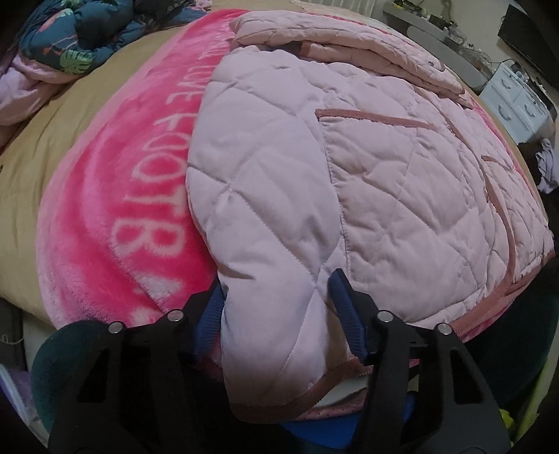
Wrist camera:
The real-world distance between the pale pink quilted jacket at (349, 175) and the bright pink blanket at (122, 210) is approximately 16 cm.
The spot at (184, 317) and the spot at (408, 78) sit about 42 cm from each other.
As far as I can tell, the pale pink quilted jacket at (349, 175) is 13 cm from the camera.
As far as I can tell, the bright pink blanket at (122, 210) is 12 cm from the camera.
The camera depth at the spot at (416, 68) is 23 cm.
Measured in 3D, the distance from the spot at (416, 68) to the spot at (266, 191) is 35 cm.
When the spot at (184, 317) and the spot at (249, 178) are compared by distance to the camera, the closer is the spot at (184, 317).
The actual distance between the spot at (249, 178) and the spot at (305, 338) is close to 9 cm.
